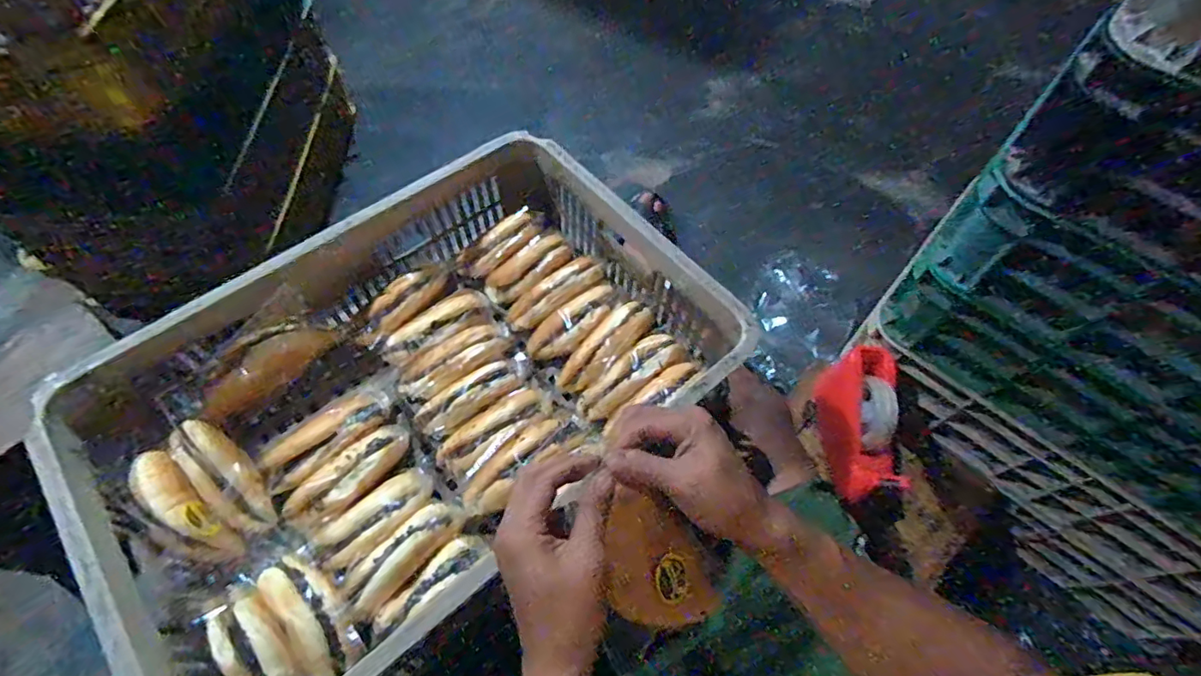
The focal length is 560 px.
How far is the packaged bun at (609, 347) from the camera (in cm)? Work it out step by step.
Opposite edges: (558, 389), (646, 307)
True span ≈ 14.4 cm
Span in the image = √((646 − 558)² + (389 − 307)²) = 120 px
Distance from the camera = focal length × true span ÷ span in the image = 560 × 14.4 ÷ 120 = 67.2 cm
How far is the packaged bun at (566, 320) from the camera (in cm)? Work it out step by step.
Opposite edges: (535, 360), (610, 285)
True span ≈ 12.9 cm
Span in the image = √((610 − 535)² + (360 − 285)²) = 106 px
Distance from the camera = focal length × true span ÷ span in the image = 560 × 12.9 ÷ 106 = 68.2 cm
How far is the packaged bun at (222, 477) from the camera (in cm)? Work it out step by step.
Opposite edges: (183, 421), (265, 530)
True span ≈ 14.1 cm
Span in the image = √((265 − 183)² + (530 − 421)²) = 136 px
Distance from the camera = focal length × true span ÷ span in the image = 560 × 14.1 ÷ 136 = 58.1 cm
